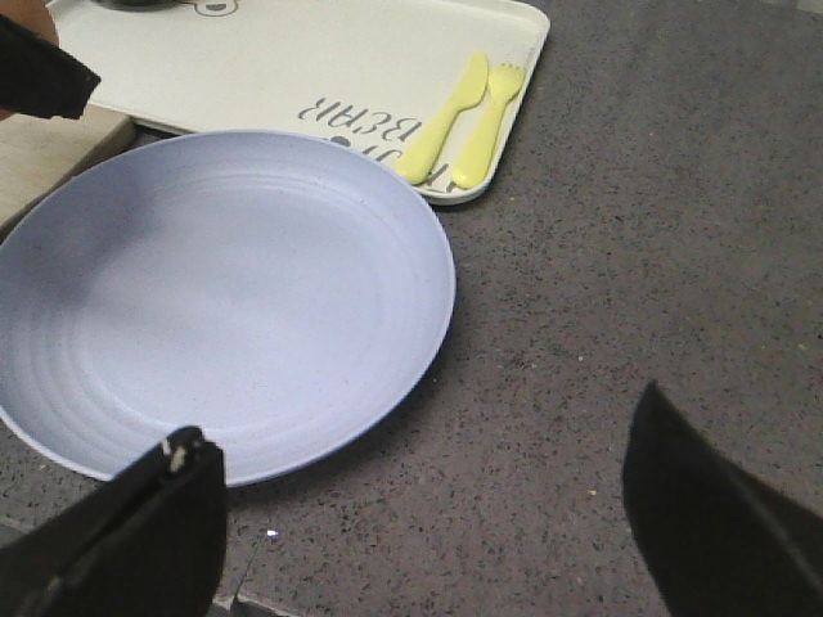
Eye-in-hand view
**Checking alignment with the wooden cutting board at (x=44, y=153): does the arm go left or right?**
left

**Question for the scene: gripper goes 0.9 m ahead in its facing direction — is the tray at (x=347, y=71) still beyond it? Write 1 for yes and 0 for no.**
0

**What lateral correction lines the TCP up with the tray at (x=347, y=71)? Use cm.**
5.1 to the left

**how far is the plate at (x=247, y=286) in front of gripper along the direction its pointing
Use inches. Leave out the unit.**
8.9

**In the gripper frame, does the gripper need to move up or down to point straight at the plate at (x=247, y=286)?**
down

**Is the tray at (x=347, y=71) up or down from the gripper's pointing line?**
up

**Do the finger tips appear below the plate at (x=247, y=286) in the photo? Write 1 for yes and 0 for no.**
1

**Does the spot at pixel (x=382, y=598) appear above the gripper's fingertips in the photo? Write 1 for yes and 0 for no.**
0

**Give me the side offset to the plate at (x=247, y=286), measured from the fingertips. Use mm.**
92 to the left

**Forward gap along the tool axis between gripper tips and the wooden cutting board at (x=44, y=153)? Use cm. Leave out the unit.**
29.1

